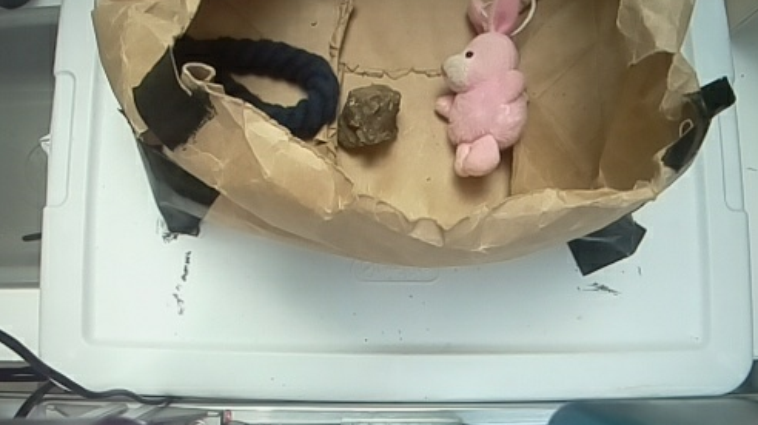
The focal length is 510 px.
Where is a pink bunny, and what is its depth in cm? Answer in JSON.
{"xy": [486, 110], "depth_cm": 26.2}
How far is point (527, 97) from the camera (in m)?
0.291
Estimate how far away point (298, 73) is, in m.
0.281
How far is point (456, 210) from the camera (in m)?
0.288
